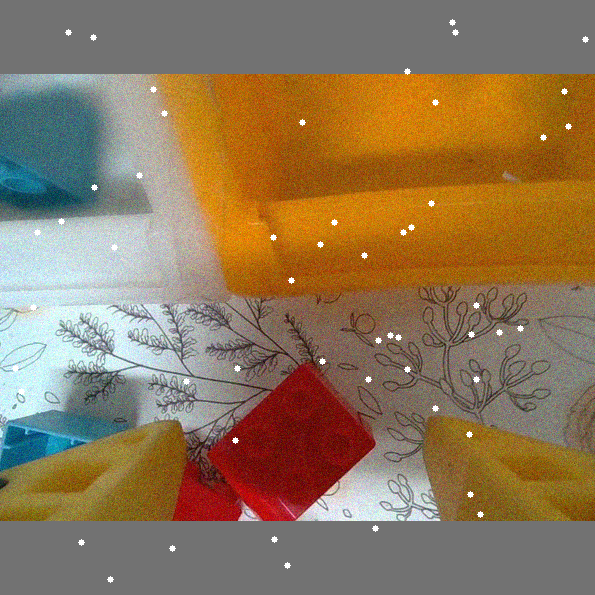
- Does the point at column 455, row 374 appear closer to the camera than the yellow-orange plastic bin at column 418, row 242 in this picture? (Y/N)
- N
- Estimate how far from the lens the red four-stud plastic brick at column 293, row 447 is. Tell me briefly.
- Roughly 4.1 inches from the viewpoint.
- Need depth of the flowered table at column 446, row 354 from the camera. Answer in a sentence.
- I'd estimate 4.8 inches.
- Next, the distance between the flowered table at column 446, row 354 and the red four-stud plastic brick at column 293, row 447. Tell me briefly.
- Best guess: 2.3 inches.
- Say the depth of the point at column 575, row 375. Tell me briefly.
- Close to 4.5 inches.
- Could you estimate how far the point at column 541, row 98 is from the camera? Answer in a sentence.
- Its depth is about 4.9 inches.
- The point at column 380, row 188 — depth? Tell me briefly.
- About 5.0 inches.
